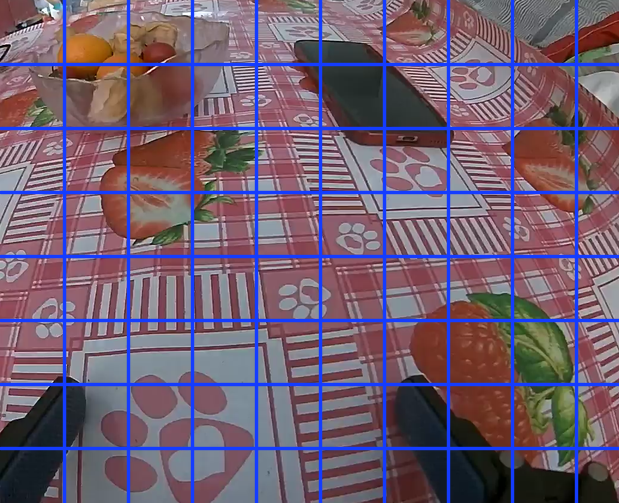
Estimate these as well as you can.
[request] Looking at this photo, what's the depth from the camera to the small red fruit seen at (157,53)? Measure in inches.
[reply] 7.6
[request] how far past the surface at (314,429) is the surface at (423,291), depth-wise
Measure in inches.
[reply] 1.6
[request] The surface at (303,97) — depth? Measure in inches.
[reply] 9.2
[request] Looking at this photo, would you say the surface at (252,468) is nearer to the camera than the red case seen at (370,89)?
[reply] yes
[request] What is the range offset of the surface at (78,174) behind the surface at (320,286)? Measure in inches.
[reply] 0.9
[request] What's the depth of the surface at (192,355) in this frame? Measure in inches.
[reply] 4.5
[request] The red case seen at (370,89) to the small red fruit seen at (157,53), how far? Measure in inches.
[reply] 5.7
